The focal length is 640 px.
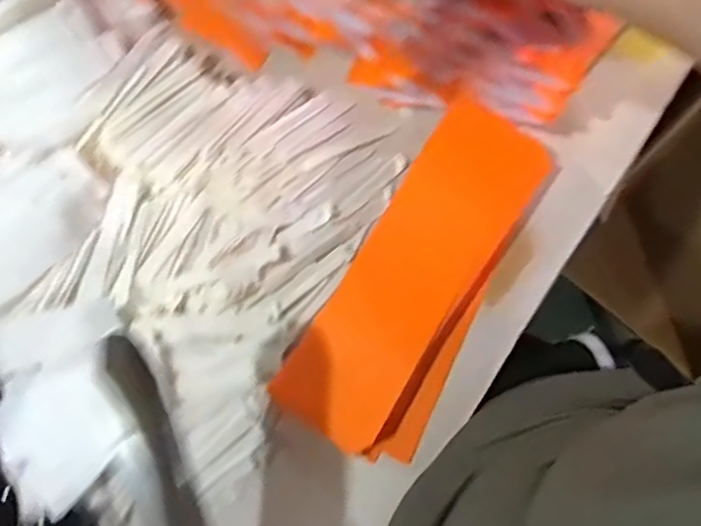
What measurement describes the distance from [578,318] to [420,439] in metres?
0.659

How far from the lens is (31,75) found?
500 millimetres

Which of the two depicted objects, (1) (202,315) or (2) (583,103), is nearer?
(1) (202,315)

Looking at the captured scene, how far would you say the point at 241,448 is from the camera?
1.538 ft

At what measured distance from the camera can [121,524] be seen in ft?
1.519

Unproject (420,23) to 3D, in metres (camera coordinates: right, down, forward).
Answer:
(0.054, -0.183, 0.484)

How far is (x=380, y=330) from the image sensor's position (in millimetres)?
479

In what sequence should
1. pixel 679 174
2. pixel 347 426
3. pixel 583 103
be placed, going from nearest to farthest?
1. pixel 347 426
2. pixel 583 103
3. pixel 679 174

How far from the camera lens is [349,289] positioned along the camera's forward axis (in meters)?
0.477

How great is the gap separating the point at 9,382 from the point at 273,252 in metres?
0.216

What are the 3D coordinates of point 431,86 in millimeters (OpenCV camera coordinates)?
(68, -146, 525)

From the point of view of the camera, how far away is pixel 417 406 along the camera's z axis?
0.482 m

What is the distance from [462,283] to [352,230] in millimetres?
98

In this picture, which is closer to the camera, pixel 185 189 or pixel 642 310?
pixel 185 189

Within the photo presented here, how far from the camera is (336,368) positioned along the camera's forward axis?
46.5cm

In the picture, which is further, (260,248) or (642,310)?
(642,310)

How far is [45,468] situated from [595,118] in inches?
20.63

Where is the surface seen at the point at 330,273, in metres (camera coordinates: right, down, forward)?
(-0.015, 0.008, 0.506)

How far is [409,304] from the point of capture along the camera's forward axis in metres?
0.486

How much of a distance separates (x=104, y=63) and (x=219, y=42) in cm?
10.8

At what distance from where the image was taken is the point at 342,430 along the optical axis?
457mm

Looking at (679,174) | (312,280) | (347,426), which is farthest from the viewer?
(679,174)

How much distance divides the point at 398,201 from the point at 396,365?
0.124 meters
